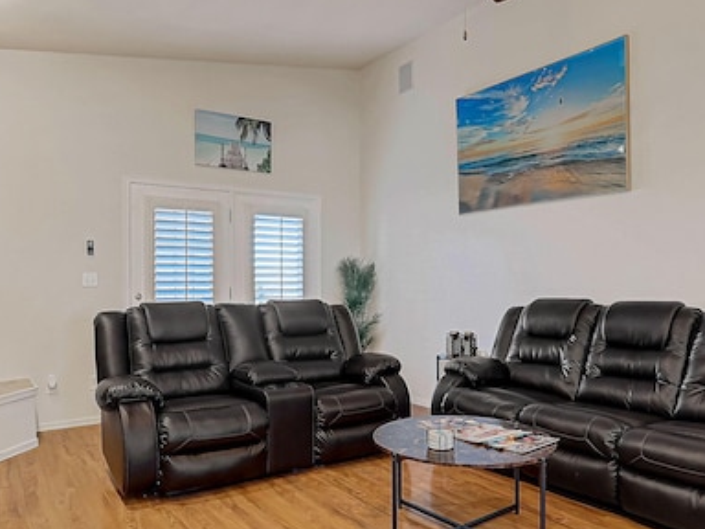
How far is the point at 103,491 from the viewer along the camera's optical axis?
3.50 meters

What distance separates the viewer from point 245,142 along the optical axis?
6053 mm

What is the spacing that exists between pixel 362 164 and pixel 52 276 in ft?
11.0

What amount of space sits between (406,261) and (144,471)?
11.4ft

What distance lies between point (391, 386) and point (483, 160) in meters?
2.12

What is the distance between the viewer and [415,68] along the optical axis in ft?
19.4

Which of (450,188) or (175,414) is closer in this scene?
(175,414)

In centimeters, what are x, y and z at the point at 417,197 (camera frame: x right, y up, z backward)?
(64, 66, -591)

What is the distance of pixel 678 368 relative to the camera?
3310mm

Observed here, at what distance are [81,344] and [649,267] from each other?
14.9 ft

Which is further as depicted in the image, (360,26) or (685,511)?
(360,26)

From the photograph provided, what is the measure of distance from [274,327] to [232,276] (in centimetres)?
158

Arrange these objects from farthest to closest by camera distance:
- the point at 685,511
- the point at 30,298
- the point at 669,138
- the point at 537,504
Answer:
1. the point at 30,298
2. the point at 669,138
3. the point at 537,504
4. the point at 685,511

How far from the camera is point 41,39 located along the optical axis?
479cm

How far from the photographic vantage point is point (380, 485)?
3546 millimetres

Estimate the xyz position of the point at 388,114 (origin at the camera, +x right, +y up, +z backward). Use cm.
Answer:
(38, 157, -633)

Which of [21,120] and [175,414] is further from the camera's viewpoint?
[21,120]

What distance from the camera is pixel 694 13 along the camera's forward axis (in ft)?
12.1

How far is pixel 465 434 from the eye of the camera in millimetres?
2830

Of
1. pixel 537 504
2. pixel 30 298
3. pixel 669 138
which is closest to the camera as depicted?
pixel 537 504

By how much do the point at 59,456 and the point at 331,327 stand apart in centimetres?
217

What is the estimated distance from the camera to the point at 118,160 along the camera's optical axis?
541 centimetres

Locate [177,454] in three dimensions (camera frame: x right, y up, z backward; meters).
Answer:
(-1.00, -1.08, -3.36)
